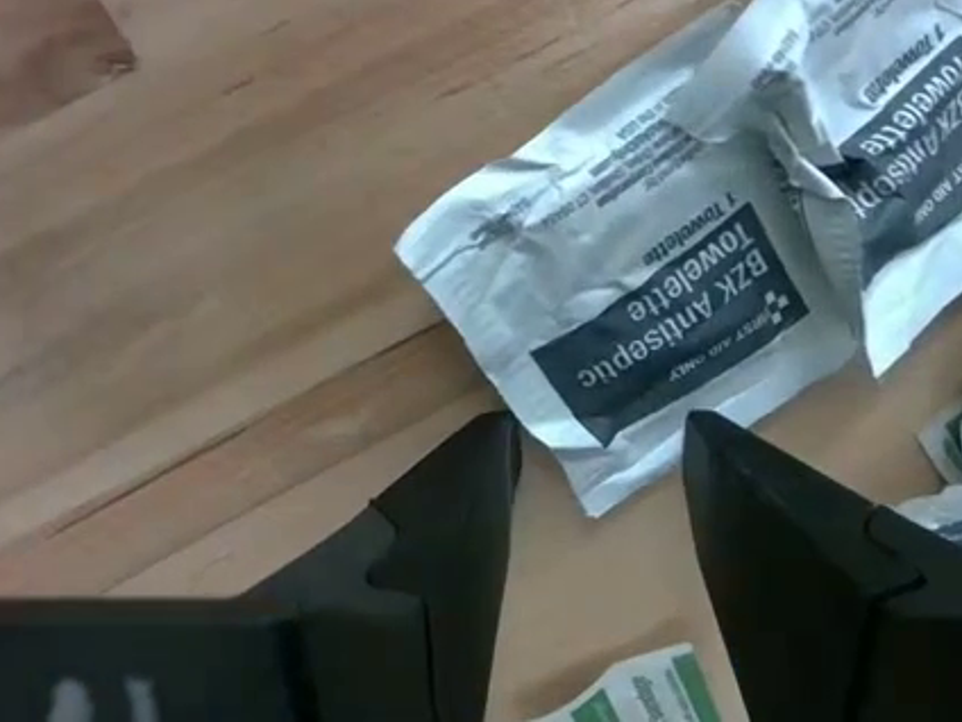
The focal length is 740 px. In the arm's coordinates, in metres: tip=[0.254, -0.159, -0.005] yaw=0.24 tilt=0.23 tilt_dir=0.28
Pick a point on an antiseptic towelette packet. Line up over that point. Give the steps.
Antiseptic towelette packet: pixel (634, 303)
Spot straight below the gripper: (603, 447)
Gap right in the picture ≈ 0.000 m
Gap up in the picture ≈ 0.025 m
Picture right, in the arm's axes = (cos(yaw), sin(yaw)) = (cos(0.24), sin(0.24)) = (0.971, 0.238)
Picture up, in the arm's axes = (-sin(yaw), cos(yaw)) = (-0.238, 0.971)
Move = gap right × picture right + gap up × picture up = 0.000 × (0.971, 0.238) + 0.025 × (-0.238, 0.971) = (-0.006, 0.024) m
Goal = tip + move = (0.254, -0.159) + (-0.006, 0.024) = (0.248, -0.135) m
Length of the move = √((-0.006)² + 0.024²) = 0.025 m
Lined up before the move (within 0.02 m)? 0.025 ≥ 0.02, so no
